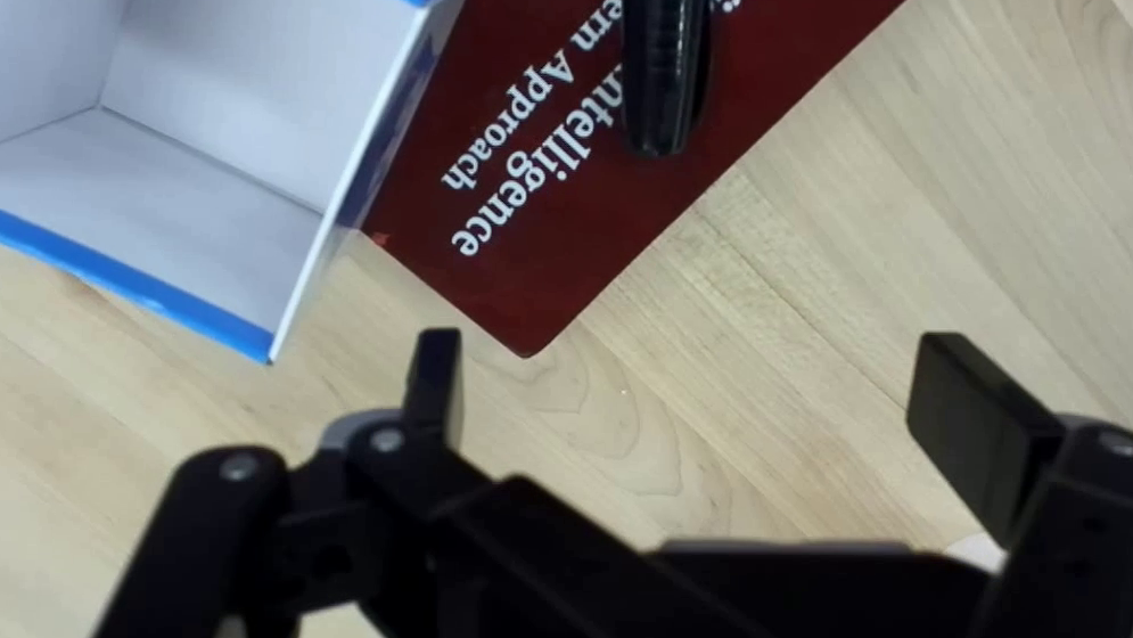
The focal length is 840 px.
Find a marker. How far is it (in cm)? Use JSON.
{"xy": [665, 11], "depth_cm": 22.8}
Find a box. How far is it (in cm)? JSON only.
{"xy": [175, 91], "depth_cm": 25.8}
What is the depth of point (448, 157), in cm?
26.8
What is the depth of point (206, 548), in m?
0.093
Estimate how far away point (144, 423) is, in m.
0.347
